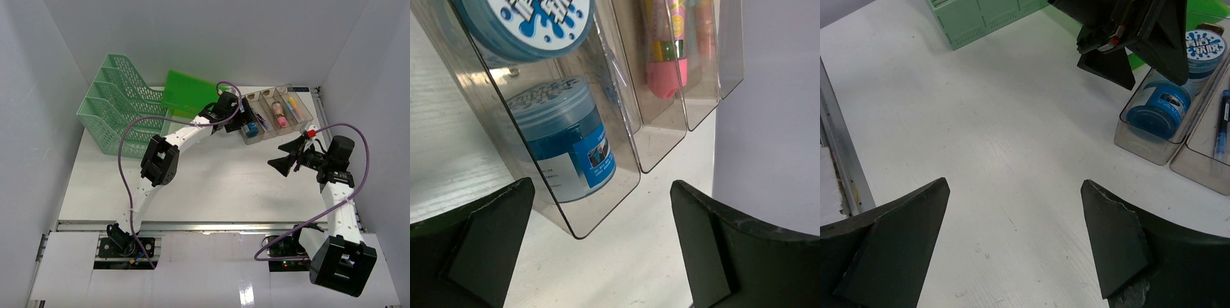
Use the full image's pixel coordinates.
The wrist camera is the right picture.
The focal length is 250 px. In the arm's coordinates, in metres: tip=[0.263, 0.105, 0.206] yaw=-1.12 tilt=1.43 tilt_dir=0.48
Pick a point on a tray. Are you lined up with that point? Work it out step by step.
Tray: at (1140, 143)
Where the gripper would land if lowered vertically: (1041, 249)
Gap right in the image: about 0.135 m
Gap up in the image: about 0.120 m
Image right, in the arm's axes = (cos(yaw), sin(yaw)) = (cos(-1.12), sin(-1.12)) = (0.436, -0.900)
Image up, in the arm's axes = (-sin(yaw), cos(yaw)) = (0.900, 0.436)
Move = gap right * image right + gap up * image up = 0.135 * (0.436, -0.900) + 0.120 * (0.900, 0.436) = (0.167, -0.069) m
Goal = tip + move = (0.263, 0.105) + (0.167, -0.069) = (0.430, 0.036) m
Distance to move = sqrt(0.167^2 + (-0.069)^2) = 0.181 m
Lined up (within 0.02 m)? 0.181 >= 0.02, so no
